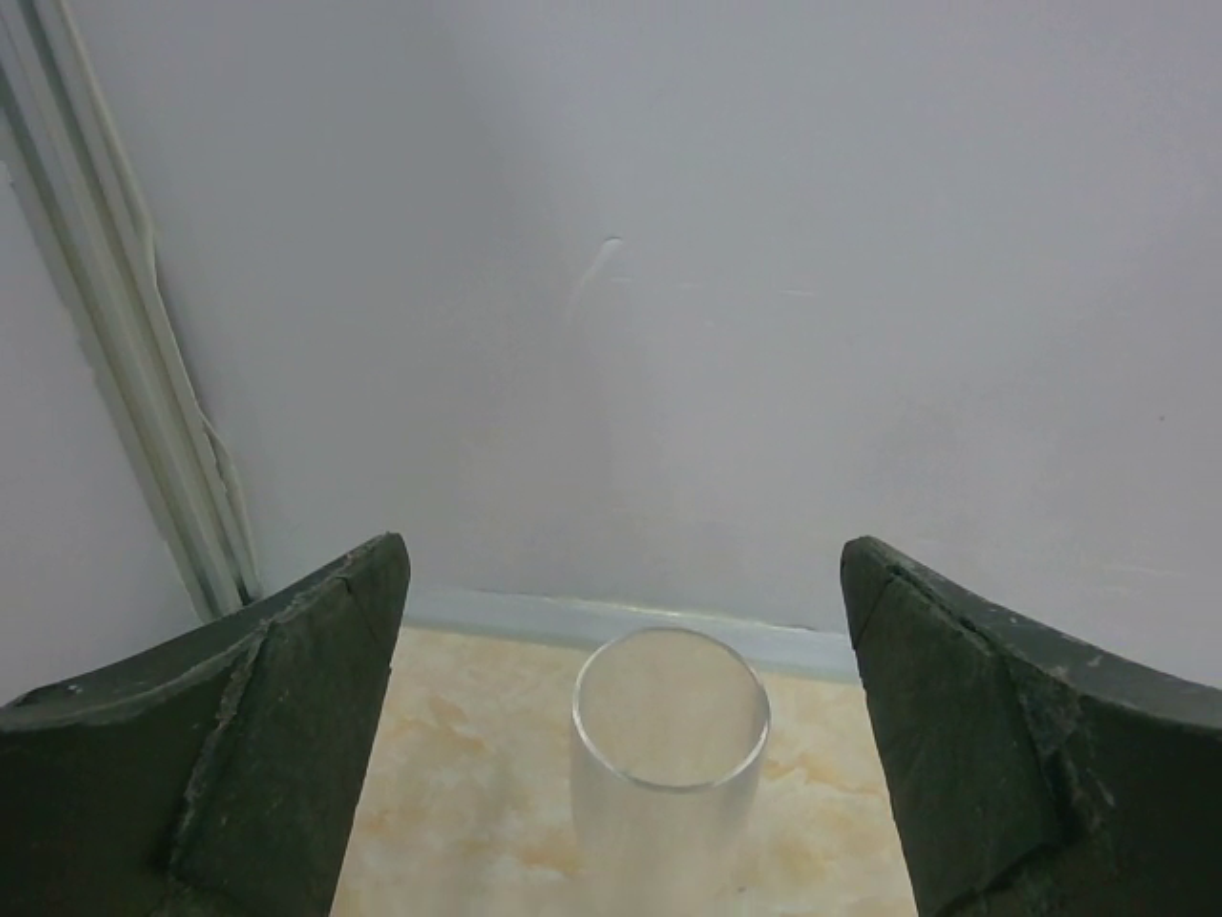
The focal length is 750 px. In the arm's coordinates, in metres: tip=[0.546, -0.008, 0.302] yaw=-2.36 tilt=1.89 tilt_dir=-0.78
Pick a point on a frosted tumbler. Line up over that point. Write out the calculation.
Frosted tumbler: pixel (673, 715)
Where the gripper would land: (614, 782)
Error right in the picture ≈ 0.015 m
Error up in the picture ≈ 0.023 m
Picture right, in the arm's axes = (cos(yaw), sin(yaw)) = (cos(-2.36), sin(-2.36)) = (-0.710, -0.704)
Picture up, in the arm's axes = (-sin(yaw), cos(yaw)) = (0.704, -0.710)
Move = error right × picture right + error up × picture up = 0.015 × (-0.710, -0.704) + 0.023 × (0.704, -0.710) = (0.006, -0.027) m
Goal = tip + move = (0.546, -0.008) + (0.006, -0.027) = (0.552, -0.035) m
Length of the move = √(0.006² + (-0.027)²) = 0.028 m
Lined up before the move (within 0.02 m)? 0.028 ≥ 0.02, so no
